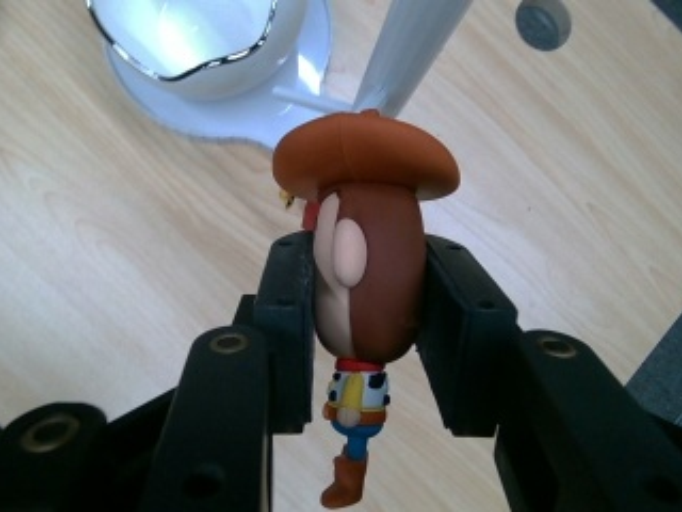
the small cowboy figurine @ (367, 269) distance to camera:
86 millimetres
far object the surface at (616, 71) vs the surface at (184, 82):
the surface at (616, 71)
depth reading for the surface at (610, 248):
389 millimetres
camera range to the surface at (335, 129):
83 millimetres
